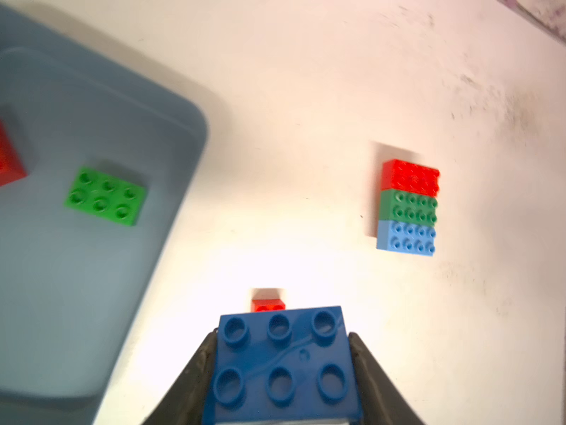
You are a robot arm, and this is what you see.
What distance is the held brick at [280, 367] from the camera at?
approx. 2.7 in
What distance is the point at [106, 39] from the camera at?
approx. 8.5 in
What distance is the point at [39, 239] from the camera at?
approx. 7.8 in
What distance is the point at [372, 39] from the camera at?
approx. 12.0 in
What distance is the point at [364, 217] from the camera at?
approx. 11.5 in
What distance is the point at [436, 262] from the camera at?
approx. 12.7 in
